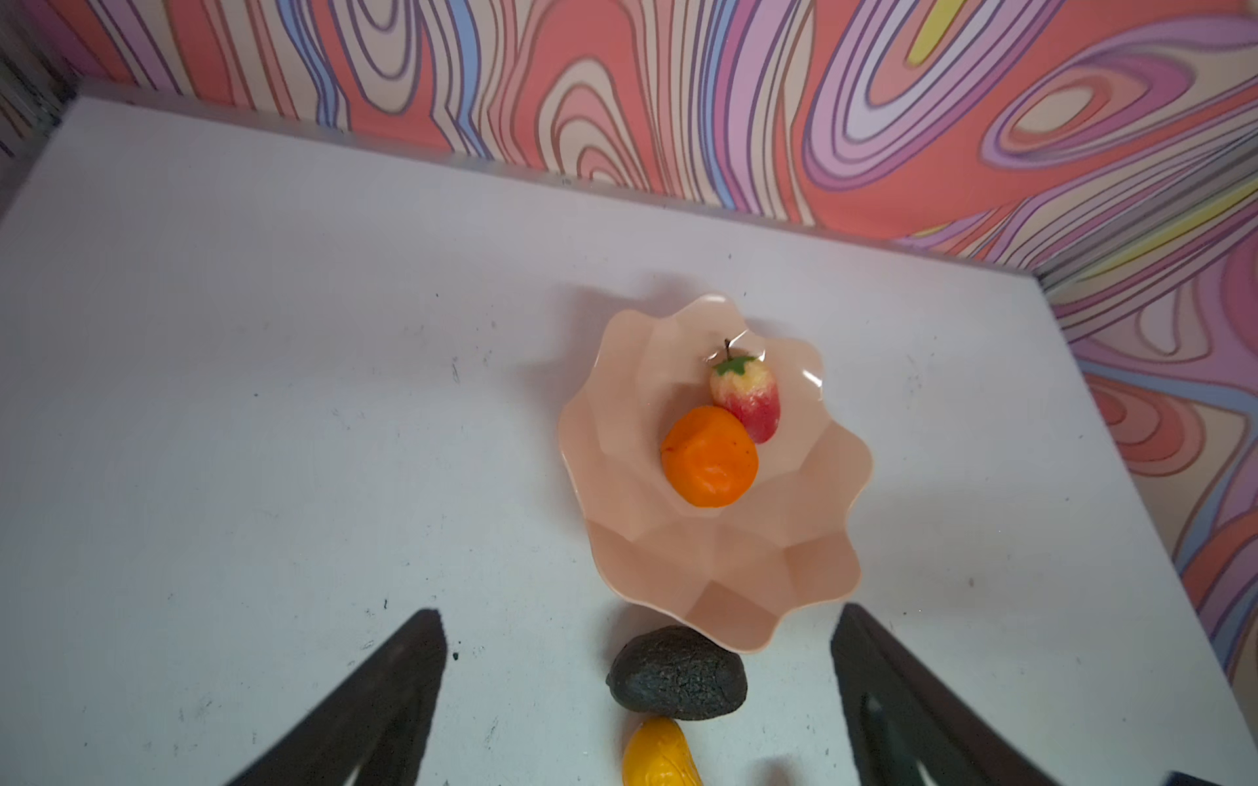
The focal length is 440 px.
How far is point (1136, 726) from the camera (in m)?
0.416
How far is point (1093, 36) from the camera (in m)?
0.415
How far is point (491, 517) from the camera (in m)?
0.327
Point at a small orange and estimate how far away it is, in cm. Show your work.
Position in the image: (709, 460)
Edge pixels: (678, 420), (740, 495)
Size in pixels = √((740 - 678)² + (495 - 420)²) = 97 px
Real size ≈ 7.0 cm
Distance = focal length · real size / size in pixels = 440 · 7.0 / 97 = 31.8 cm
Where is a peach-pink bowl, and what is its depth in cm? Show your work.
Position in the image: (727, 568)
Edge pixels: (575, 395), (850, 540)
Size in pixels = √((850 - 575)² + (540 - 395)²) = 311 px
Real size ≈ 23.9 cm
Distance = focal length · real size / size in pixels = 440 · 23.9 / 311 = 33.8 cm
